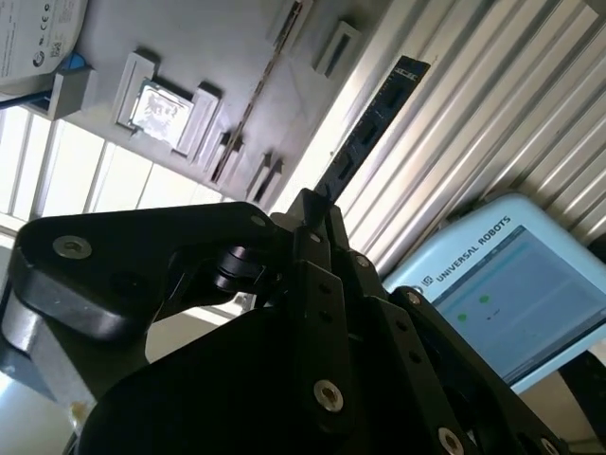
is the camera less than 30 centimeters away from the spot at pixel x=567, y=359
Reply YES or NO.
NO
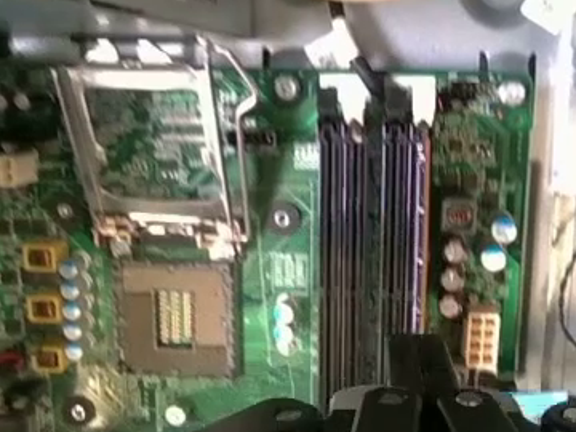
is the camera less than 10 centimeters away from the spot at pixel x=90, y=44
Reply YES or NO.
NO
